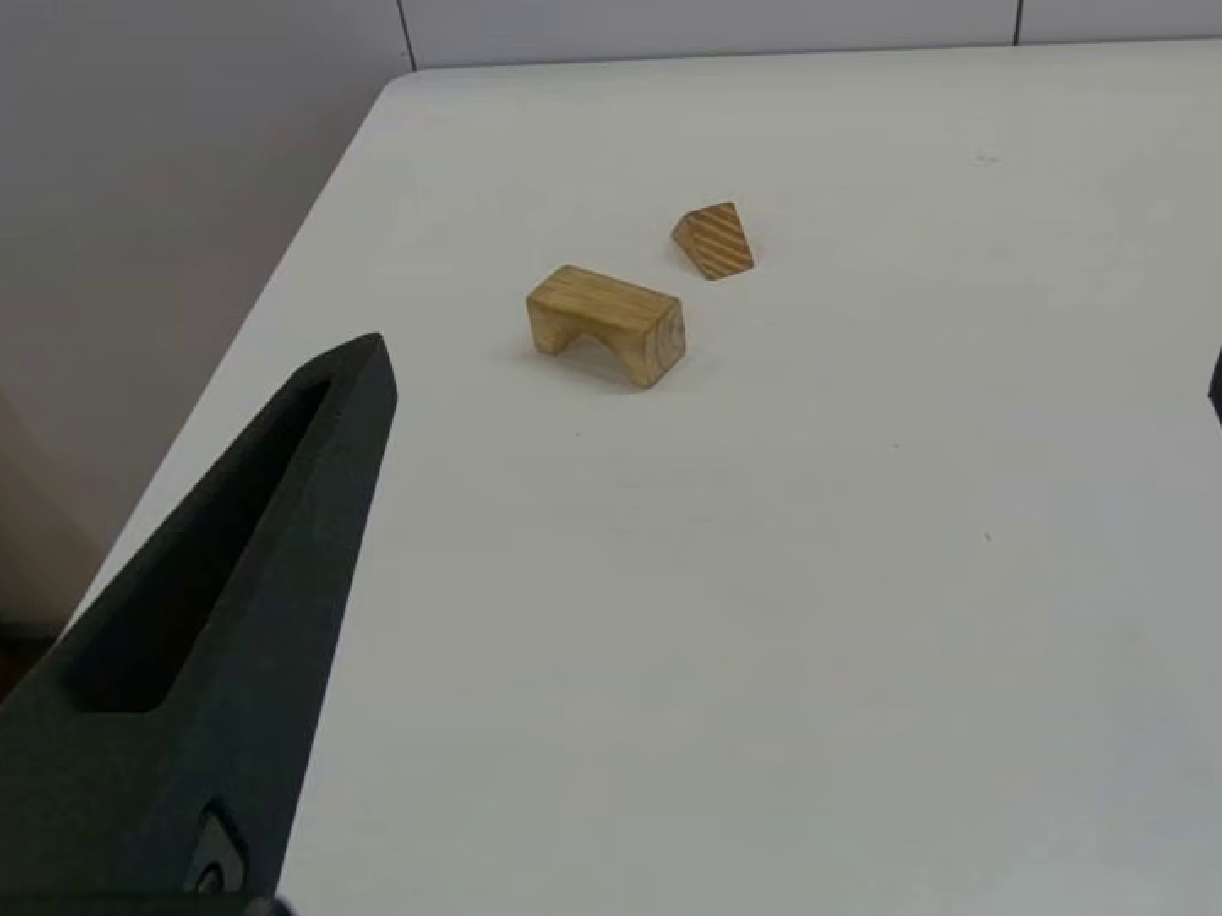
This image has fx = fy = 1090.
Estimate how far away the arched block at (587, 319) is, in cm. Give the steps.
Actual span ≈ 7.1 cm
Edges: (526, 299), (685, 352)
Apparent span = √((685 − 526)² + (352 − 299)²) = 168 px
Distance = focal length × actual span / apparent span = 1090 × 7.1 / 168 = 46.1 cm
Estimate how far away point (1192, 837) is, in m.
0.303
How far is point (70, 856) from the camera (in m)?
0.064
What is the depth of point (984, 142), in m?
0.611
